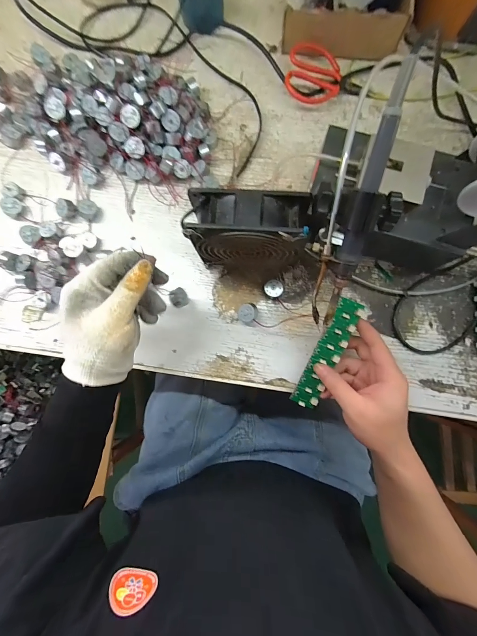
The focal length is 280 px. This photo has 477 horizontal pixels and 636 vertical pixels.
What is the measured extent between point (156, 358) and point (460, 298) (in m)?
0.400

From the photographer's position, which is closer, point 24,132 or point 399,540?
point 399,540

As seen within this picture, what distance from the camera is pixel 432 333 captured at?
1.157ft

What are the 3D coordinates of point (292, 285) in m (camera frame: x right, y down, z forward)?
(0.072, -0.043, 0.369)

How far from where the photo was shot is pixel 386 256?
369 mm

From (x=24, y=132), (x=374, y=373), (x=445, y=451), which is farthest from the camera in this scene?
(x=445, y=451)

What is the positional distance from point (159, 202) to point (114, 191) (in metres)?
0.066

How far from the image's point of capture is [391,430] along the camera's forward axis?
0.913 ft

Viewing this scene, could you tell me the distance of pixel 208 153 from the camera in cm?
37.0

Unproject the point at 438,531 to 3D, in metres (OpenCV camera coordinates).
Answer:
(0.216, 0.231, 0.297)

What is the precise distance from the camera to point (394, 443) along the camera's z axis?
10.99 inches

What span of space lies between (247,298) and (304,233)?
135mm

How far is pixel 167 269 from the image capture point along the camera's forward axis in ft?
1.212

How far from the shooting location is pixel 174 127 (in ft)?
1.203

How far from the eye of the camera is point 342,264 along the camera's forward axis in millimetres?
243

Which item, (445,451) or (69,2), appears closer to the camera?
(69,2)

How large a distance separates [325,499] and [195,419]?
0.711ft

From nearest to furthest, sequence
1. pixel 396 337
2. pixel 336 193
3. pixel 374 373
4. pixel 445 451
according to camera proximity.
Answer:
pixel 336 193, pixel 374 373, pixel 396 337, pixel 445 451

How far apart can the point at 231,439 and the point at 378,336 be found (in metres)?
0.266

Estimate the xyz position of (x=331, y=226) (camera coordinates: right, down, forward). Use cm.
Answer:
(8.2, -8.0, 24.3)

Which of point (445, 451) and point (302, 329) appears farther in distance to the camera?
point (445, 451)

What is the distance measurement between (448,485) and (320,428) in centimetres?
75.3

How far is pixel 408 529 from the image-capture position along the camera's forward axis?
0.311 metres
